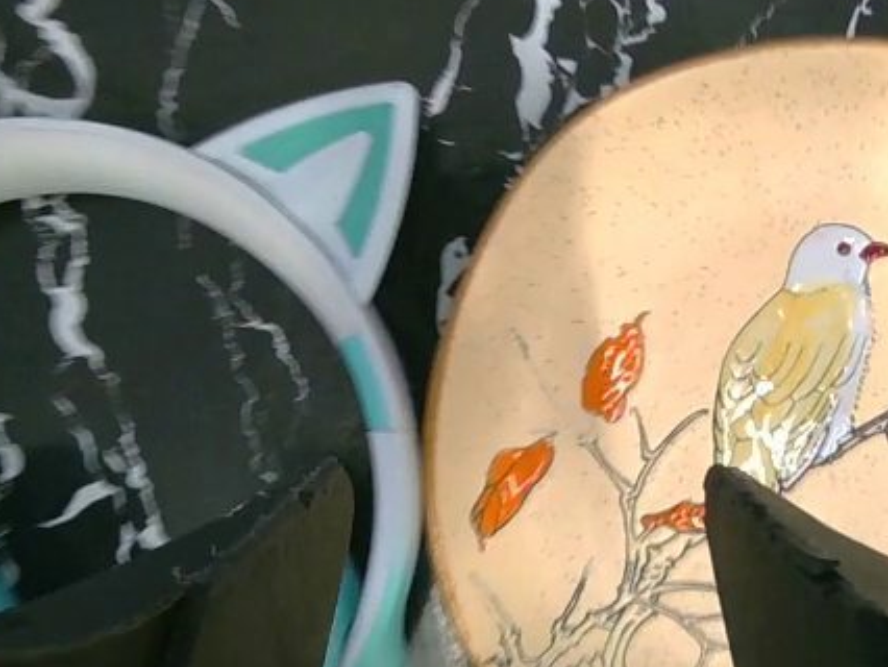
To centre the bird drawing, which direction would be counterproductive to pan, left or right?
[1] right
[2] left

2

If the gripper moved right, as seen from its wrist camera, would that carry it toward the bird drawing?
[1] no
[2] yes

2

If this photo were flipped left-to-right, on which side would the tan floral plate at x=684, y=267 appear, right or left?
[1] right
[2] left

2

